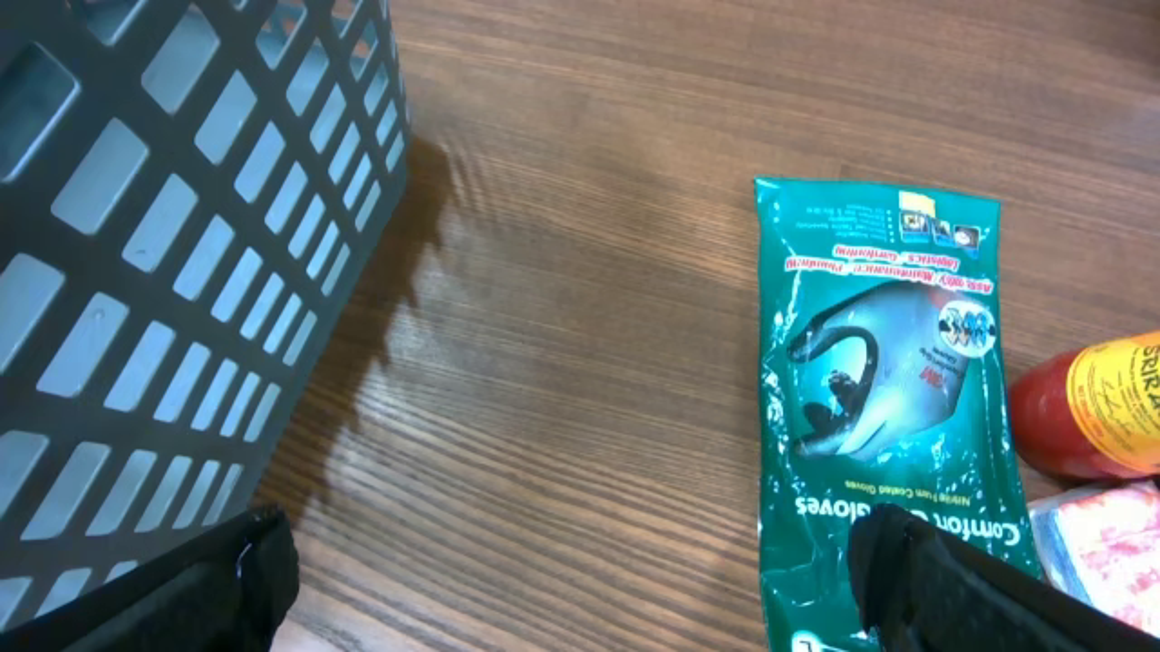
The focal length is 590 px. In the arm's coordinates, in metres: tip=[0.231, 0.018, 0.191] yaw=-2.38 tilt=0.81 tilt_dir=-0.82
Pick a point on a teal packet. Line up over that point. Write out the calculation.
Teal packet: at (883, 395)
Spot straight below the gripper: (574, 541)
Offset right in the image ≈ 0.156 m
Offset up in the image ≈ 0.069 m
Image right, in the arm's axes = (cos(yaw), sin(yaw)) = (cos(-2.38), sin(-2.38)) = (-0.724, -0.690)
Image up, in the arm's axes = (-sin(yaw), cos(yaw)) = (0.690, -0.724)
Move = offset right × image right + offset up × image up = 0.156 × (-0.724, -0.690) + 0.069 × (0.690, -0.724) = (-0.065, -0.158) m
New position = tip + move = (0.231, 0.018) + (-0.065, -0.158) = (0.166, -0.140) m
Length of the move = √((-0.065)² + (-0.158)²) = 0.171 m
Already lined up (within 0.02 m)? 0.171 ≥ 0.02, so no
